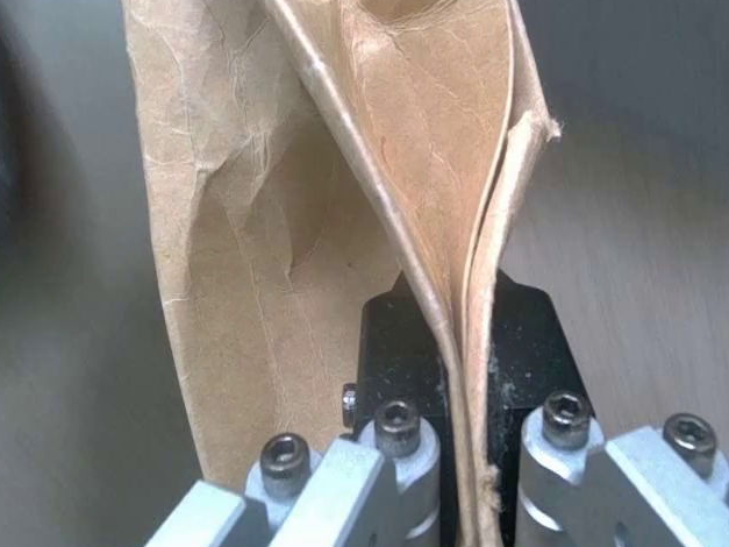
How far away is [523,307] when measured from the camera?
0.386 feet

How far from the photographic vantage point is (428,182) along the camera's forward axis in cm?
13.5

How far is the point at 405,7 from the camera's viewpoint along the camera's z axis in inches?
5.56

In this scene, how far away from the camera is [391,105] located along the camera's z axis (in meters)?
0.140

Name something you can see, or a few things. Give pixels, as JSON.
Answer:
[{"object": "paper", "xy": [324, 146]}]
